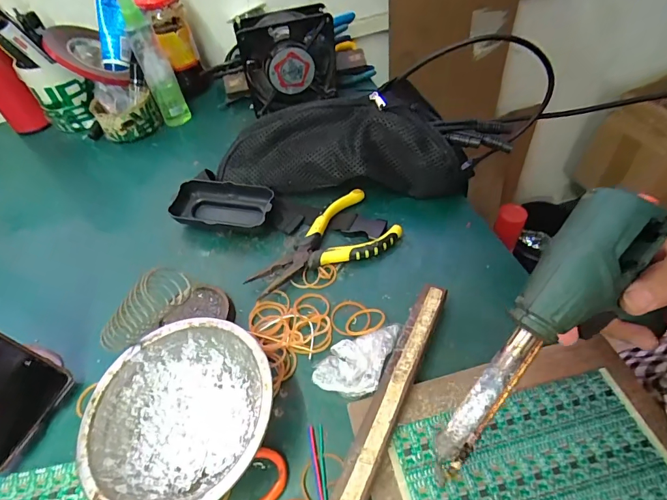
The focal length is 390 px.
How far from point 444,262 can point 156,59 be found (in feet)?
1.437

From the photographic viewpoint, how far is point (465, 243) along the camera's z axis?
0.376 m

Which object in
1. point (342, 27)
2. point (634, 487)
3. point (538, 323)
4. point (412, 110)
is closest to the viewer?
point (538, 323)

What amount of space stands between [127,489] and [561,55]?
108.0cm

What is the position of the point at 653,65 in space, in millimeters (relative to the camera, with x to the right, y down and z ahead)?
(728, -421, 890)

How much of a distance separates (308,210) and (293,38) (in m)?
0.222

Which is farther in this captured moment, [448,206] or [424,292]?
[448,206]

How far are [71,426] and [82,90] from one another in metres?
0.442

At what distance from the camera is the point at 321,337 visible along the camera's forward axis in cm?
32.3

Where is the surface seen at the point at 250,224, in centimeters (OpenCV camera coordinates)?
(-9.0, -2.7, 41.5)

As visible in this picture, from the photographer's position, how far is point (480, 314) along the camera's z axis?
0.327m

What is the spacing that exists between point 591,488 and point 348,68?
1.747 ft

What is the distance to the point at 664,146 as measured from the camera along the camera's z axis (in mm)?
854

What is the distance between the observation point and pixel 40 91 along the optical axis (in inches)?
19.72

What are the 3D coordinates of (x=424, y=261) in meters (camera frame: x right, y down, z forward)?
(0.086, 0.011, 0.370)

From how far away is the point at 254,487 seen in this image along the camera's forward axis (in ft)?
0.858

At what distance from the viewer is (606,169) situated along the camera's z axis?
0.972m

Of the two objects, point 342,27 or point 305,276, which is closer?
point 305,276

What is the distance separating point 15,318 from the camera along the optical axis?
0.705 meters

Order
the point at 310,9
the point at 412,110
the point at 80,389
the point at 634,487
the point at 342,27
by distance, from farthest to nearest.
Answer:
the point at 342,27, the point at 310,9, the point at 412,110, the point at 80,389, the point at 634,487

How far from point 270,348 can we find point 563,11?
0.861 m

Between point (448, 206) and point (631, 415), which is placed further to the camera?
point (448, 206)

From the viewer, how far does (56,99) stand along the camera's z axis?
20.08 inches
